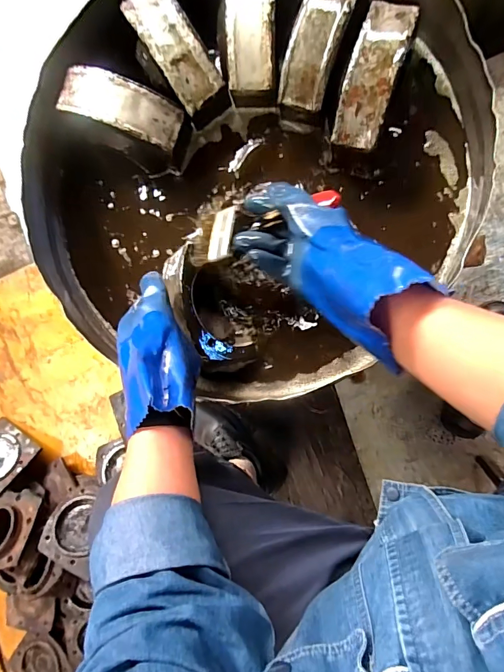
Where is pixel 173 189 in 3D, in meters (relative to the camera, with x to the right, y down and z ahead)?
(-0.113, -0.211, 0.624)

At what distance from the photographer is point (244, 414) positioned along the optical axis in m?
0.901

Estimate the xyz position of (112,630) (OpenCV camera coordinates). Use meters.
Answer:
(-0.101, 0.216, 0.272)

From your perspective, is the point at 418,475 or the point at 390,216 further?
the point at 418,475

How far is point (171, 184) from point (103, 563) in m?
0.512

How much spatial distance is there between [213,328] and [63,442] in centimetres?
69.1

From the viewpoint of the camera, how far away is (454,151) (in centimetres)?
54.0

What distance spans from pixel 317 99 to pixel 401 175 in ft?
0.476

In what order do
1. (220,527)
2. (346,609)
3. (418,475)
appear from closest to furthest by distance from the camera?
(346,609) → (220,527) → (418,475)

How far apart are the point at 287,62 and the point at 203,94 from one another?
0.370 feet

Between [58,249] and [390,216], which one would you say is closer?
[390,216]

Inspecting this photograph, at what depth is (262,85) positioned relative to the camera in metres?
0.547

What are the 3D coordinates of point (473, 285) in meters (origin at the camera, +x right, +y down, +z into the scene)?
(0.457, -0.098, 0.799)

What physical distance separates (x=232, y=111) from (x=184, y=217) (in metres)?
0.159

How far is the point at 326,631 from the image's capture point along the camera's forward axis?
0.265 m

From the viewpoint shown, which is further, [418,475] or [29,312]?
[29,312]

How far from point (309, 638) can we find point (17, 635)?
1.178m

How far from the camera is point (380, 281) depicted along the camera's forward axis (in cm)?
29.5

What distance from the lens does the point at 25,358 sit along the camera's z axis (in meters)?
1.067

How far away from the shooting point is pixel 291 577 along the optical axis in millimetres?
398

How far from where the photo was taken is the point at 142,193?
0.625 m

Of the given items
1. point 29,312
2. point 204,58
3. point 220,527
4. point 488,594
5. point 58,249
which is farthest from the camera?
point 29,312

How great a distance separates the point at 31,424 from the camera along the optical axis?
1048mm
